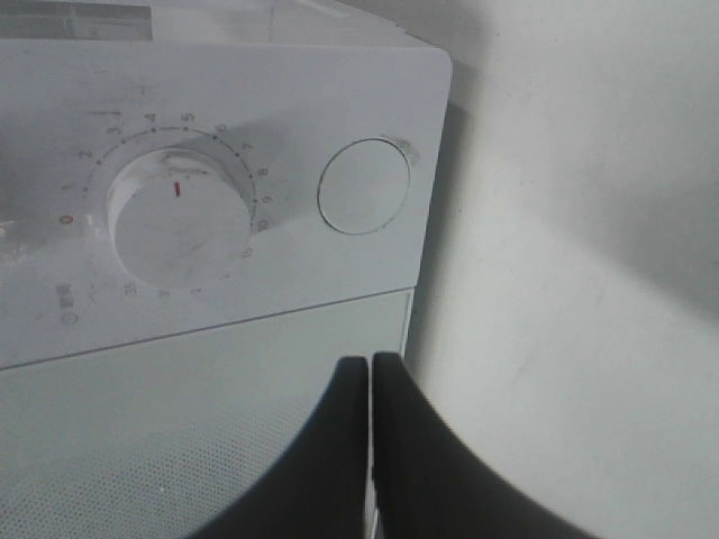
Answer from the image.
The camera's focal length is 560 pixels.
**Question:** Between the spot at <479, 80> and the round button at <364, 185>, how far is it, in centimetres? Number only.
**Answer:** 5.7

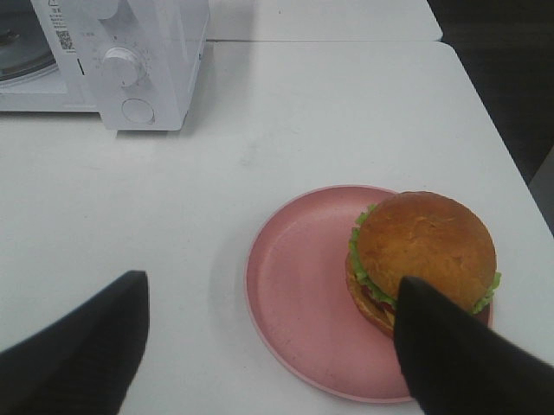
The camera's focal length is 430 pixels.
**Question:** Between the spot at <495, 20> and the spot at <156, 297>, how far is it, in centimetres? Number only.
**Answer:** 217.8

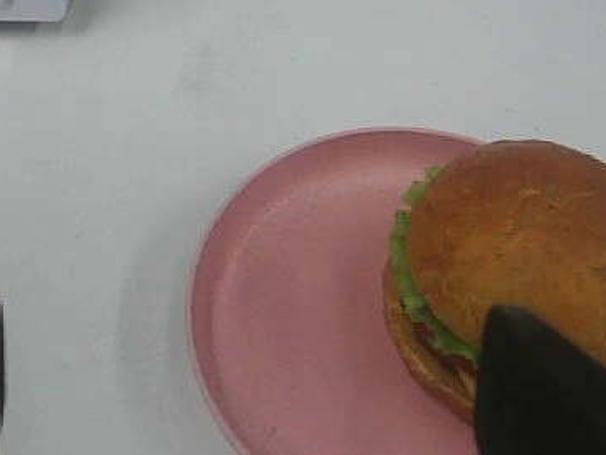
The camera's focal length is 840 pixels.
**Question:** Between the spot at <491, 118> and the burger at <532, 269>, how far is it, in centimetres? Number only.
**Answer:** 19.3

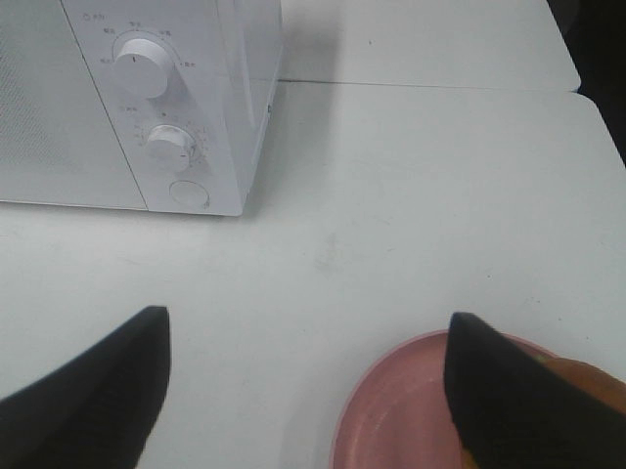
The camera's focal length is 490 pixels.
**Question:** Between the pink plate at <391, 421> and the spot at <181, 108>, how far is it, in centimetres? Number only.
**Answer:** 27.6

